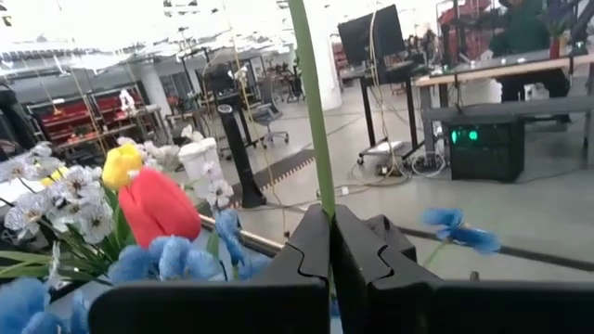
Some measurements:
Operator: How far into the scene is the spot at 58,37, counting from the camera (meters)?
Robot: around 4.080 meters
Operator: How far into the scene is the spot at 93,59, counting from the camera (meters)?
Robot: around 4.297 meters
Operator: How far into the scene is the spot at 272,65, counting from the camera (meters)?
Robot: around 5.027 meters
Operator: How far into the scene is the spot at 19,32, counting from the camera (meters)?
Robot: around 3.882 meters
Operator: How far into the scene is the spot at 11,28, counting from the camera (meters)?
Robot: around 3.839 meters
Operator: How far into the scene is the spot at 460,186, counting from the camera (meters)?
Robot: around 2.424 meters
